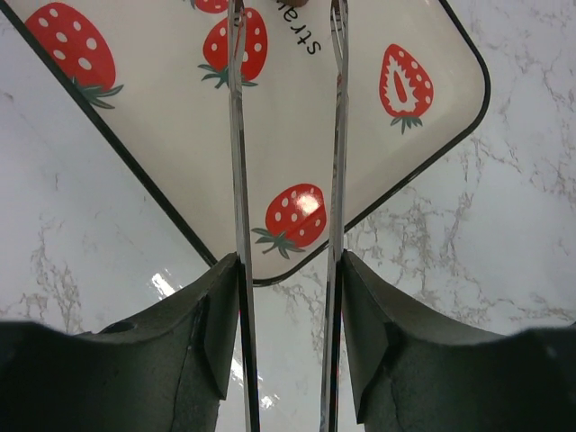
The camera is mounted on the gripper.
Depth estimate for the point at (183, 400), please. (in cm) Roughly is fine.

The depth is 7 cm.

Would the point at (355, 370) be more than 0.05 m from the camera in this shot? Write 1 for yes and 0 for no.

1

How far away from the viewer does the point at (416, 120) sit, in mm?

Around 286 mm.

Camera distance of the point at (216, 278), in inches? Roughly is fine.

About 4 in.

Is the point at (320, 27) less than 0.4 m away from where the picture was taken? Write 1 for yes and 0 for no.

1

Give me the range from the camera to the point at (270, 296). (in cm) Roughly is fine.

It's 28 cm away.

